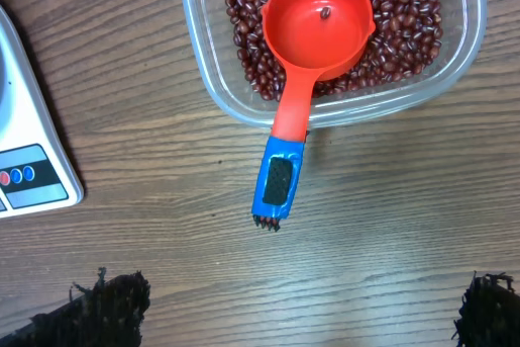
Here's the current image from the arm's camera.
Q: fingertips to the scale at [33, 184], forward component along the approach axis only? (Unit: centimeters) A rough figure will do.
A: ~20 centimeters
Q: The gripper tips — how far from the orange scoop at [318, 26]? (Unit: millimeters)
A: ~165 millimeters
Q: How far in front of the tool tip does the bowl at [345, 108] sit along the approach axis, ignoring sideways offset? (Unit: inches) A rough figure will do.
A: ~5 inches
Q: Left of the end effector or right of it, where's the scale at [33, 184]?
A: left
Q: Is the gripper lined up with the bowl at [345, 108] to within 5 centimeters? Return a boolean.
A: true
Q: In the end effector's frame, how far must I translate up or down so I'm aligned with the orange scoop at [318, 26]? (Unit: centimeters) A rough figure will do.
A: up: 7 centimeters
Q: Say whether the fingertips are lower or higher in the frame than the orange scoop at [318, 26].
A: lower
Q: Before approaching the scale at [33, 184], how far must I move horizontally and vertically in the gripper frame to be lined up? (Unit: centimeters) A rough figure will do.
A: left: 26 centimeters, down: 6 centimeters
